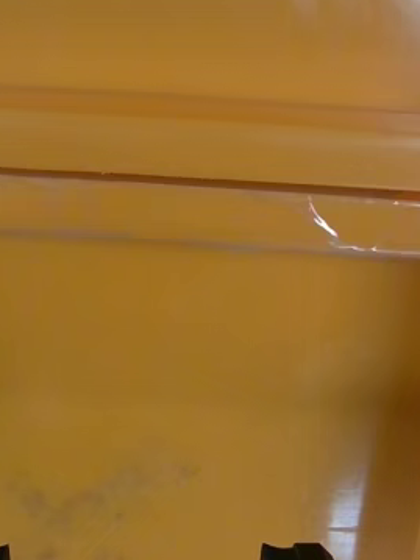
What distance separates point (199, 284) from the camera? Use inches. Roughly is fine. 9
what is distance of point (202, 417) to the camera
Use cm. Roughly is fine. 25
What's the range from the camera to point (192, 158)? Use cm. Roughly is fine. 16
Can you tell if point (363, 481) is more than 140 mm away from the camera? yes
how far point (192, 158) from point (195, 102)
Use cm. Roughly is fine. 6
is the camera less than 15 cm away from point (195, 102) no
